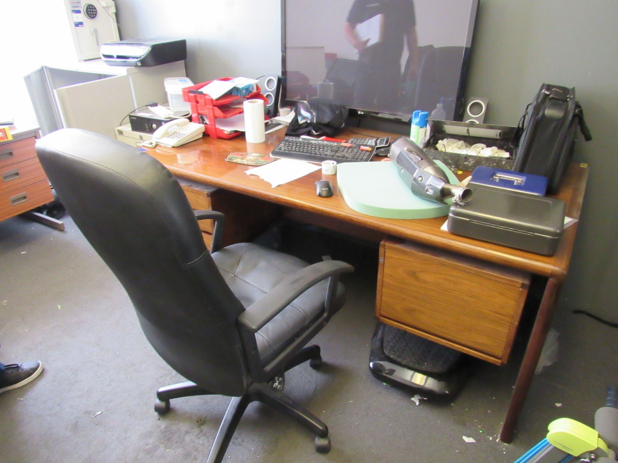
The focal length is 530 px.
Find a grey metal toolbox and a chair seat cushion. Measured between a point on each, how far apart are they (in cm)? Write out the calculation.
Grey metal toolbox: pixel (510, 219), depth ≈ 154.1 cm
Chair seat cushion: pixel (261, 279), depth ≈ 189.6 cm
Difference in the image plane ≈ 78.8 cm
Depth difference = 189.6 − 154.1 = 35.5 cm
Total distance = √(difference in the image plane² + depth difference²) = √(78.8² + 35.5²) = 86.4 cm
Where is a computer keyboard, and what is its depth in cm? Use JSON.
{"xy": [322, 150], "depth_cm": 221.6}
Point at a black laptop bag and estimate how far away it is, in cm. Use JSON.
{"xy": [550, 134], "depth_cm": 175.1}
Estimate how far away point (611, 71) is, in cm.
199.4
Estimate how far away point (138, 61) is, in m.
2.787
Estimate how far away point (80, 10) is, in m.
2.966
